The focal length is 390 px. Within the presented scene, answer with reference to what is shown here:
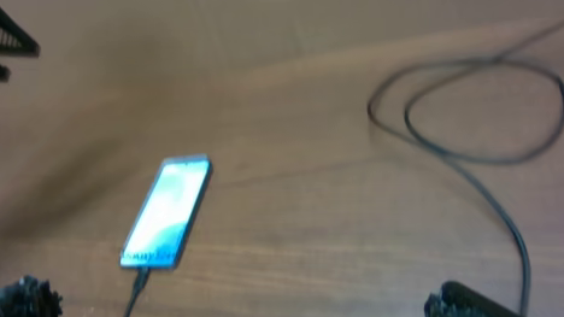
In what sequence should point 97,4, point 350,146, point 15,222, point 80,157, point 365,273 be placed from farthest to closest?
point 97,4, point 80,157, point 15,222, point 350,146, point 365,273

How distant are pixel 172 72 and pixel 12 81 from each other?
1.363ft

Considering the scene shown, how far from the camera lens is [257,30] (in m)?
0.649

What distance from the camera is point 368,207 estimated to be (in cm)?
40.1

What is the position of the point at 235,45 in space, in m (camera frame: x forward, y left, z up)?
(0.674, 0.082, 0.197)

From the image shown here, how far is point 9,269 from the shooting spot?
47.0cm

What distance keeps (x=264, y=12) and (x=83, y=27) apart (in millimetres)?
354

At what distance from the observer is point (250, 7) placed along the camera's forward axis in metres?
0.624

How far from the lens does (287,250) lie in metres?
0.387

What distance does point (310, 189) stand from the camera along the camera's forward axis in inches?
17.27

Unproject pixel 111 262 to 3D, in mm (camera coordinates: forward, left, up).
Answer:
(436, 197, -120)

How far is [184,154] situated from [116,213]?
123 millimetres

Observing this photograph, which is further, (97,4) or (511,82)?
(97,4)

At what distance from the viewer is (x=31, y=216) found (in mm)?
538

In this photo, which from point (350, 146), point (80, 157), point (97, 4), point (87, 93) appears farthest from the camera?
point (87, 93)

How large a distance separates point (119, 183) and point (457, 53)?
0.501 metres

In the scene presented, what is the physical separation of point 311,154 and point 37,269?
1.199 ft

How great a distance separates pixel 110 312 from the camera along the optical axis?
1.264ft

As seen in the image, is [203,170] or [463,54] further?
[463,54]

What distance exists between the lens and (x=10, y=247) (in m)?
0.501

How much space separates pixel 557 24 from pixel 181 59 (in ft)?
1.880

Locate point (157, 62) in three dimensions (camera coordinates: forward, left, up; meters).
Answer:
(0.728, 0.239, 0.184)

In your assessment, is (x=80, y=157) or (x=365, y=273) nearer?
(x=365, y=273)
